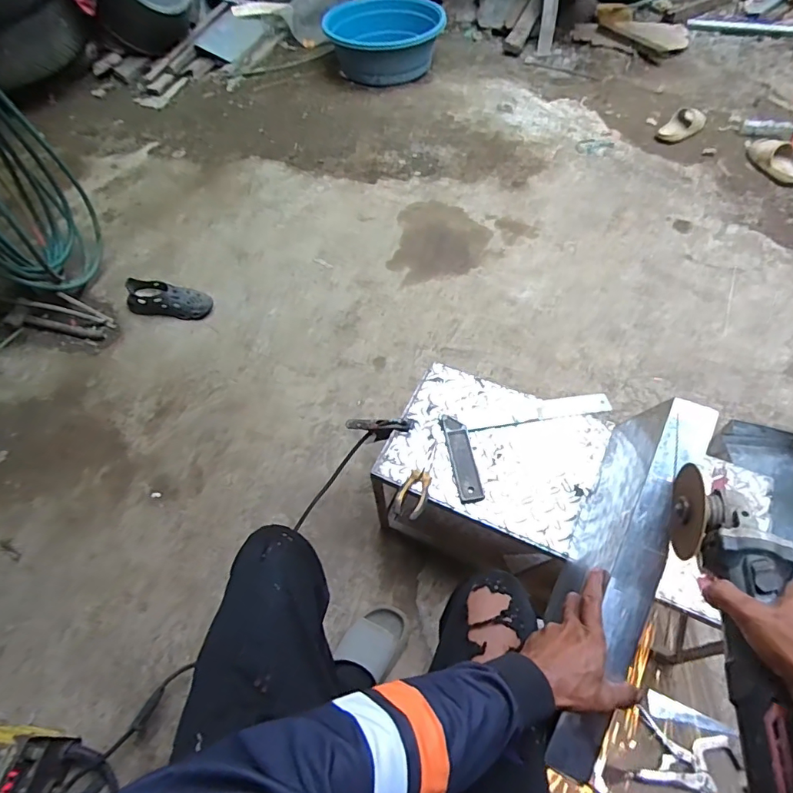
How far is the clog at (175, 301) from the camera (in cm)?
146.3
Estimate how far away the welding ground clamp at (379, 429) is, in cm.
98.5
